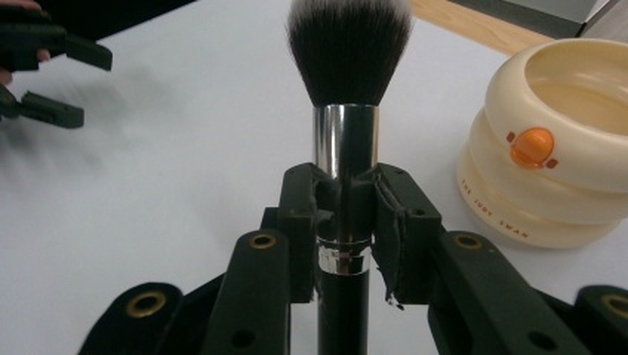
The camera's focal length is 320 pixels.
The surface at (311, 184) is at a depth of 9 cm.
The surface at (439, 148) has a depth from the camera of 27 cm.
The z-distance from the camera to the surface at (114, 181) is 28 cm.
